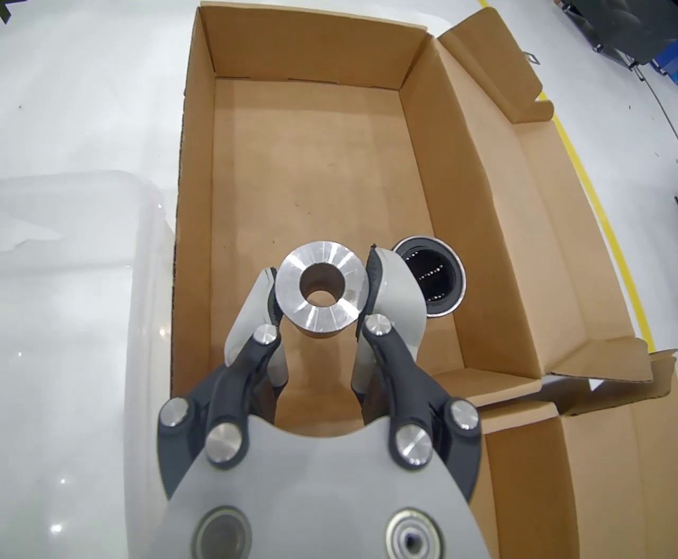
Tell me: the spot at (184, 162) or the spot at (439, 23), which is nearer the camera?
spot at (184, 162)
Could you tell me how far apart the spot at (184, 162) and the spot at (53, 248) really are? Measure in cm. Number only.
10.6
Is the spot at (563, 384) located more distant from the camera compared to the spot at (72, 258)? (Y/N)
N.
